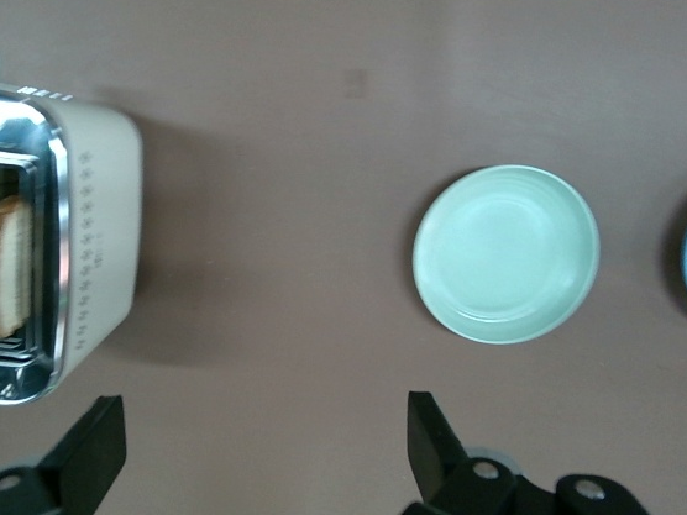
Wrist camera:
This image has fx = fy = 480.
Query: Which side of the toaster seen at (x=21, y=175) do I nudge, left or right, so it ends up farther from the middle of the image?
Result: Right
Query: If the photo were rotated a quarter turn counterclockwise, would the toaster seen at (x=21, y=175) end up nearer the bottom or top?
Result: Bottom
